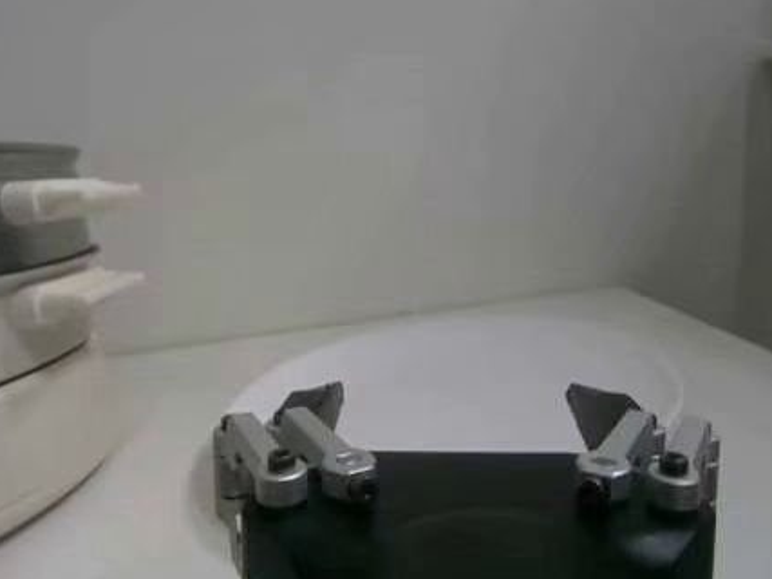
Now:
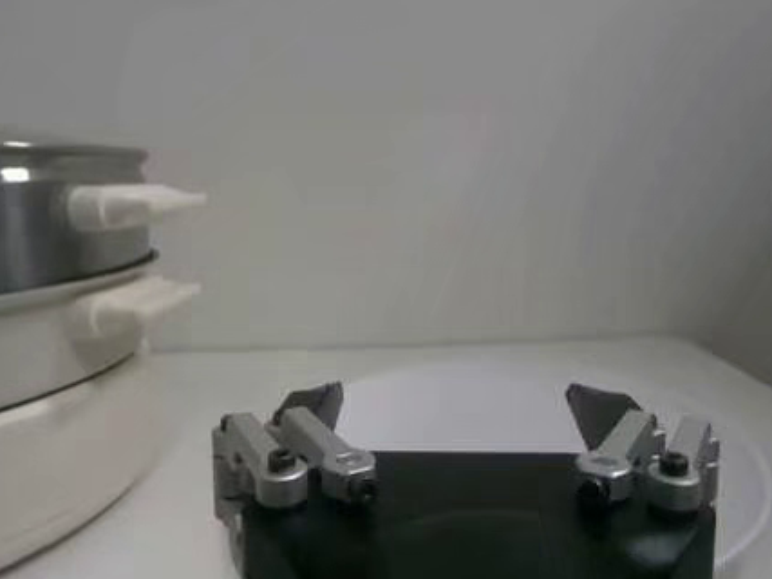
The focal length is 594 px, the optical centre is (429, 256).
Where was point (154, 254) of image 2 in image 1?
[95, 247]
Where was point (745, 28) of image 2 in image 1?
out of view
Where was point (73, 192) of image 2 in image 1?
[3, 187]
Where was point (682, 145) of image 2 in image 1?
[602, 104]
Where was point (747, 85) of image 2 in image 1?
[657, 42]
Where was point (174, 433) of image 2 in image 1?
[134, 421]
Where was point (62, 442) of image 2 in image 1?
[19, 429]
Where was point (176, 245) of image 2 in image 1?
[119, 244]
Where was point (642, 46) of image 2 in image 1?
[556, 11]
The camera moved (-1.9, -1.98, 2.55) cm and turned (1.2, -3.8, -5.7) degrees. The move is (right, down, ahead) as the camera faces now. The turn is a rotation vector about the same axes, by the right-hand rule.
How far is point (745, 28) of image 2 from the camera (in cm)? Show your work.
Same point in image 1: out of view, so can't triangulate
Estimated depth ~ 71.1 cm
